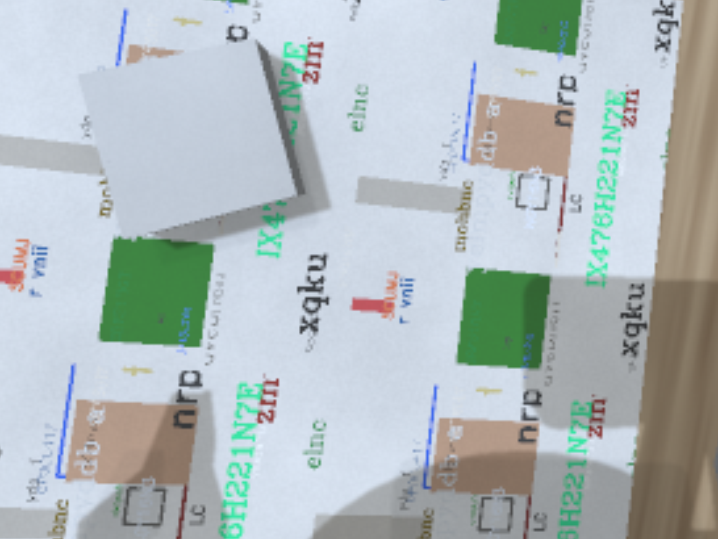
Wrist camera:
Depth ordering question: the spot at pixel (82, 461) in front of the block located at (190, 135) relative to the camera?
no
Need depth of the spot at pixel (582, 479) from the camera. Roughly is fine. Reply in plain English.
Roughly 171 millimetres.
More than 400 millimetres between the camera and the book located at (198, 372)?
no
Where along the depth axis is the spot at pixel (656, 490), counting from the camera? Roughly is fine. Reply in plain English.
It's roughly 181 millimetres from the lens.
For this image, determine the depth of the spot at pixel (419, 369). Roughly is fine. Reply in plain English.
Its depth is about 169 millimetres.
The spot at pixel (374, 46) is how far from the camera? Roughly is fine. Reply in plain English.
The camera is 162 millimetres from the spot at pixel (374, 46).
